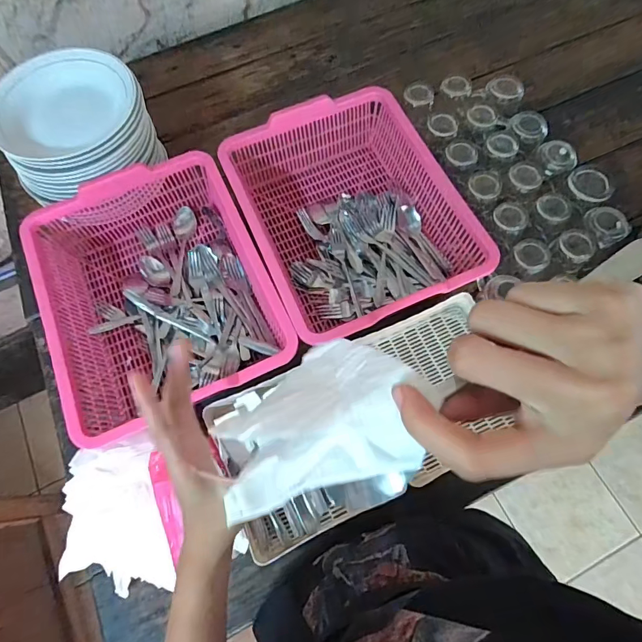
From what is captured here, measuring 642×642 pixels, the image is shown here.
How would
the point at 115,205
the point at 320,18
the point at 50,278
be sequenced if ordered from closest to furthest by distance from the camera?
the point at 50,278, the point at 115,205, the point at 320,18

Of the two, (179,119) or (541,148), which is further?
(179,119)

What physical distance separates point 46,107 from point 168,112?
235mm

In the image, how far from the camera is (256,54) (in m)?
0.910

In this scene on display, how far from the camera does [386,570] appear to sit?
384 mm

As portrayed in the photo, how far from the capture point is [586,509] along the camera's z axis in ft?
3.989

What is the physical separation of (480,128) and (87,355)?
2.346 feet

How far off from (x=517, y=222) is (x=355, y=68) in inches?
20.31

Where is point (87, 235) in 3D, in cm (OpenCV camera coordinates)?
(-38.8, -14.2, 70.3)

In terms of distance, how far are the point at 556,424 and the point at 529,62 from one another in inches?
36.98

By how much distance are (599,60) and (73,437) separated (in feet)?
3.696

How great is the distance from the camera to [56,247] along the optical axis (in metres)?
0.681

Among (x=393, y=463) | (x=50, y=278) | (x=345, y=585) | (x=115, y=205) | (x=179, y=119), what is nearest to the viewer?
(x=393, y=463)

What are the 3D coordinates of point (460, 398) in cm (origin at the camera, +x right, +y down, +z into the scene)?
(5.9, 3.2, 17.8)

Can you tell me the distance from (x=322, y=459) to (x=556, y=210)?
0.618 metres

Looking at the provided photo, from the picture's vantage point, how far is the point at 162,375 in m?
0.645

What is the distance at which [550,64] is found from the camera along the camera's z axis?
842 mm

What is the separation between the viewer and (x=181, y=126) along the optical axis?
2.762ft

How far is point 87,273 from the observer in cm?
72.2

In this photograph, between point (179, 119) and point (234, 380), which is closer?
point (234, 380)

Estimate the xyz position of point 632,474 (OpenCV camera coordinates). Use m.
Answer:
(0.902, 0.443, 1.225)

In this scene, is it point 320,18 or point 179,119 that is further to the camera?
point 320,18

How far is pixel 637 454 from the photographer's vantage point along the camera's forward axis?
1230mm
